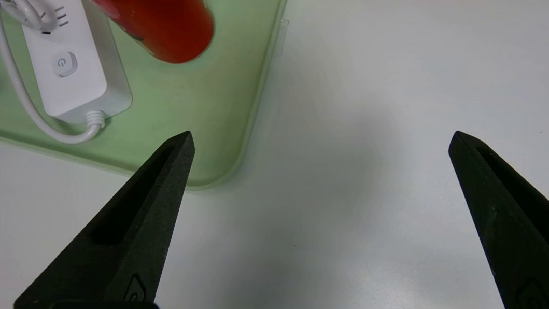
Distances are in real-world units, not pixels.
Pixel 56,22 and pixel 66,292 are 24.6 centimeters apart.
The estimated distance from pixel 399,303 to pixel 129,202 is 18.8 centimeters.
The range from the camera to pixel 413,239 is 21.3 centimeters.
Pixel 129,202 and pixel 56,22 differ in depth, and the closer of them is pixel 129,202.
From the lens, pixel 523,215 is about 7.3 centimeters away.
From the viewpoint of this photo, pixel 66,292 is 6.2 centimeters away.
From pixel 342,139 to pixel 523,215 it is 16.1 centimeters.
Pixel 399,303 has a depth from the camera of 20.9 centimeters.
